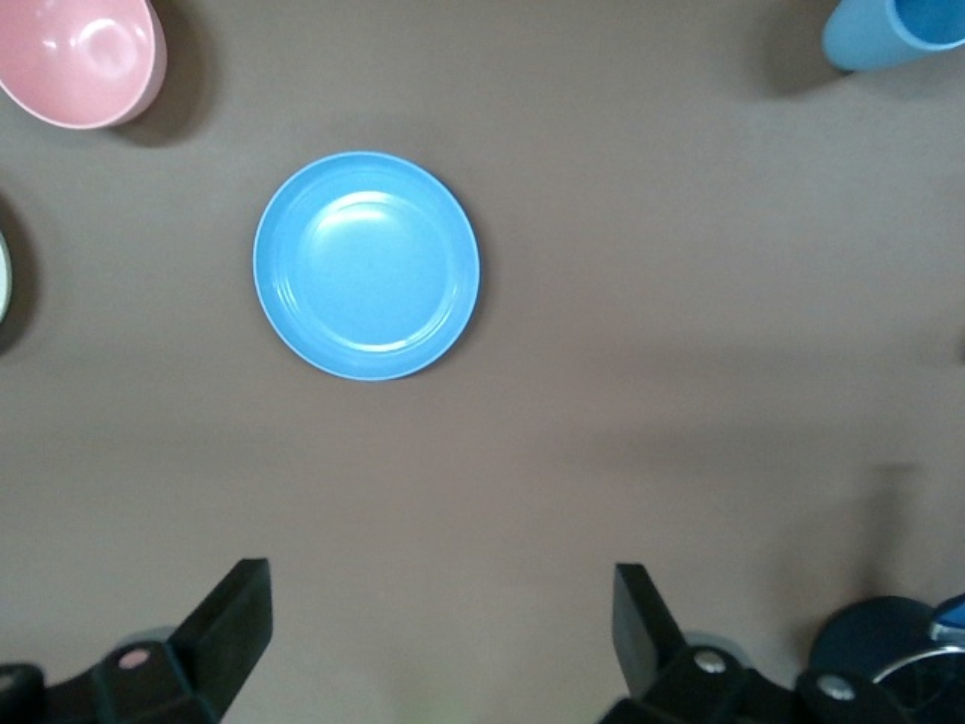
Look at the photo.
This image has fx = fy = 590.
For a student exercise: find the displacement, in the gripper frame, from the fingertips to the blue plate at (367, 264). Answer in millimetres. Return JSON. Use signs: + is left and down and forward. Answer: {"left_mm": 93, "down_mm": -107, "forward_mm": 377}
